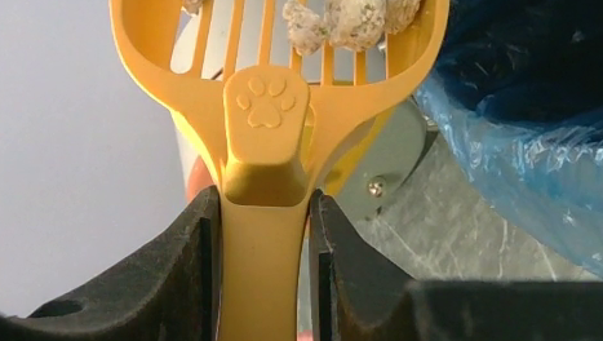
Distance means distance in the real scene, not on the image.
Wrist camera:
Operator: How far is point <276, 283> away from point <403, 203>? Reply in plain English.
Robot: 53.2 cm
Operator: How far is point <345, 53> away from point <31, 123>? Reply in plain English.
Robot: 54.7 cm
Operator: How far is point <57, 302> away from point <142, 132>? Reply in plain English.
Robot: 63.6 cm
